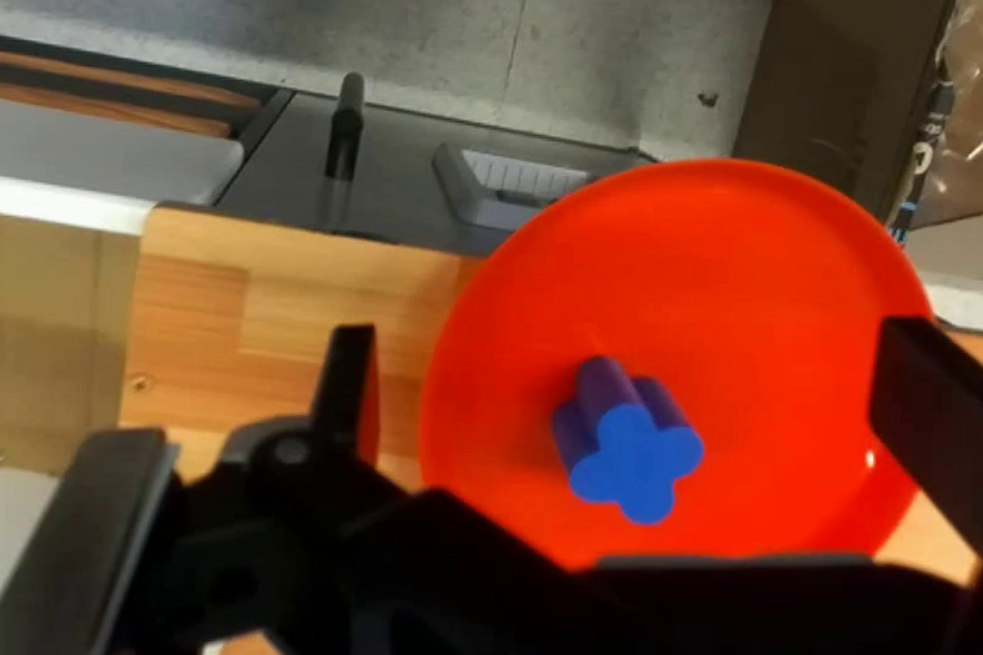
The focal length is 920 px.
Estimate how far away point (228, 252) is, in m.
0.308
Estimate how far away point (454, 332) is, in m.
0.310
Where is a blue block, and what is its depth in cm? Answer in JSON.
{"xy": [635, 459], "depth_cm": 29.0}
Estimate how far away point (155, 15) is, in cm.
87.9
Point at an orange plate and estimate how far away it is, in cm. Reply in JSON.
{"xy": [736, 280], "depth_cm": 32.1}
